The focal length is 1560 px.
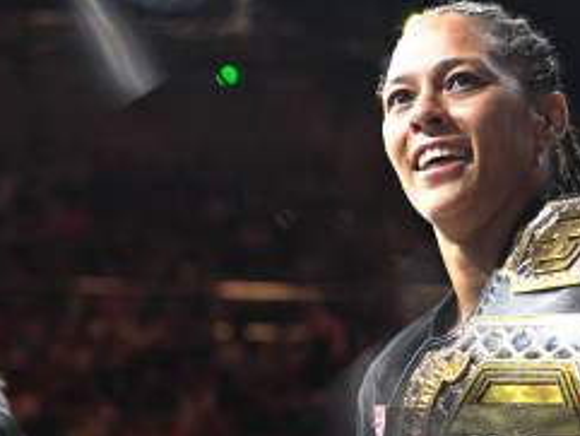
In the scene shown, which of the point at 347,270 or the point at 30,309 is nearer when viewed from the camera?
the point at 347,270

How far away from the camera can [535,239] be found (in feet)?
6.59

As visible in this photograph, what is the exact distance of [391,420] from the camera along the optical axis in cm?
206

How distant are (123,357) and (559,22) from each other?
1370mm

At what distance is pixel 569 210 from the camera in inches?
78.7

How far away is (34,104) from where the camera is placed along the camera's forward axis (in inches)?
119

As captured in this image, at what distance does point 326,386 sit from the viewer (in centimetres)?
267

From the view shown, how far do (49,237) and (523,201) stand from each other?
1.59 metres

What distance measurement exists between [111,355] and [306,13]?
954 millimetres

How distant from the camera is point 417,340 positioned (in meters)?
2.17

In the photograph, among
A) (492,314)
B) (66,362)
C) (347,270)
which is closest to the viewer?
(492,314)

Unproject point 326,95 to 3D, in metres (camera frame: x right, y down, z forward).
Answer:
(0.06, -0.21, 2.71)

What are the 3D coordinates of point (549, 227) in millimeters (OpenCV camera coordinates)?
(330, 13, 2000)

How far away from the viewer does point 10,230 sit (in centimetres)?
326

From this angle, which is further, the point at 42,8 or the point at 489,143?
the point at 42,8

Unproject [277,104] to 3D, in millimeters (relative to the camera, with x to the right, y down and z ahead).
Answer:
(-22, -207, 2892)

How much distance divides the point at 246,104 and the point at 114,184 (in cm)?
36

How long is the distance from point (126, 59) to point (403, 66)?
0.85 meters

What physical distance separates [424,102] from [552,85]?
188 millimetres

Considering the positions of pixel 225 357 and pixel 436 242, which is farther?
pixel 225 357

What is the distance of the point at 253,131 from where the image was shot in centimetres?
296

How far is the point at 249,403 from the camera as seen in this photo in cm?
311

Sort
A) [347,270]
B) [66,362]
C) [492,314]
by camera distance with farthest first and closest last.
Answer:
[66,362]
[347,270]
[492,314]
